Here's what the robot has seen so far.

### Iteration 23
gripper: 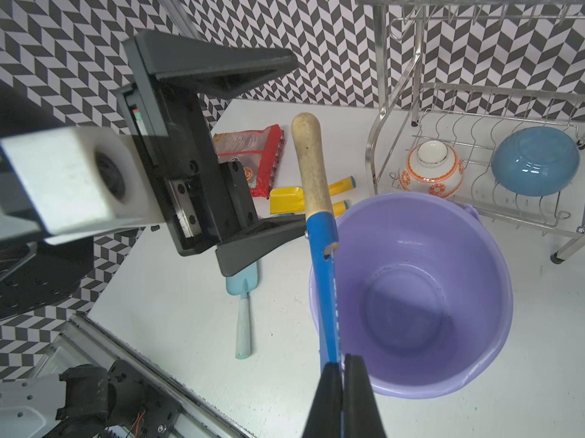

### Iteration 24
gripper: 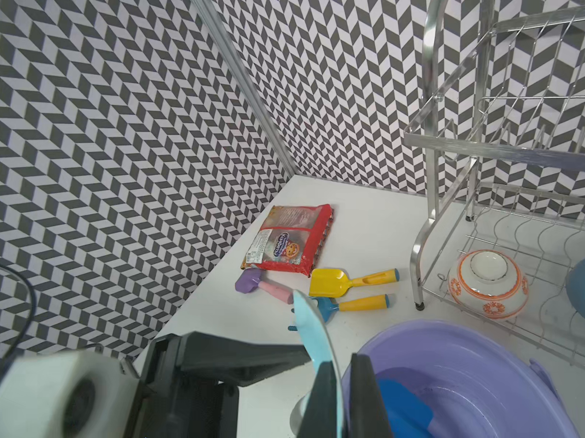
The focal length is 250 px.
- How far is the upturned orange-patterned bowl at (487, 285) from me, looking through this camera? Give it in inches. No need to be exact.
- ~12 inches
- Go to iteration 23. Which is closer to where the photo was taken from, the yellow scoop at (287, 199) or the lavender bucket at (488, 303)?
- the lavender bucket
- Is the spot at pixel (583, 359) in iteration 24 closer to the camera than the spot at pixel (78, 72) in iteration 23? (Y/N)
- Y
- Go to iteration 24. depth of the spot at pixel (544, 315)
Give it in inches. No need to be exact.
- ~13 inches
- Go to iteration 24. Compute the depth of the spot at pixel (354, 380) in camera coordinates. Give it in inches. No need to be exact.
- ~3 inches
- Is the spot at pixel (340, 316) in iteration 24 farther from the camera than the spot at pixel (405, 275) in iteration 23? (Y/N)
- Y
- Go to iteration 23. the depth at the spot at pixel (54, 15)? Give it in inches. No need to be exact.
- ~22 inches
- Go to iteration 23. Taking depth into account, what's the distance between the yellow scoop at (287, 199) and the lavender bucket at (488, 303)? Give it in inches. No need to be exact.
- ~16 inches
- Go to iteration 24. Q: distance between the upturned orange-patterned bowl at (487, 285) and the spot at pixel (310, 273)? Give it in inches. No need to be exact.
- ~14 inches
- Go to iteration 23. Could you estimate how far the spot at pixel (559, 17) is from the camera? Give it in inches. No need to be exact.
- ~13 inches
